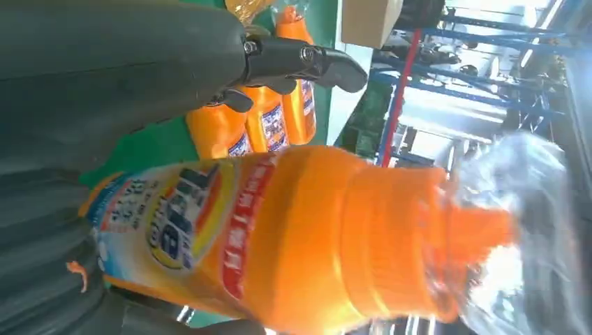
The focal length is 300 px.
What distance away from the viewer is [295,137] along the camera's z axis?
617mm

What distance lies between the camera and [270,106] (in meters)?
0.473
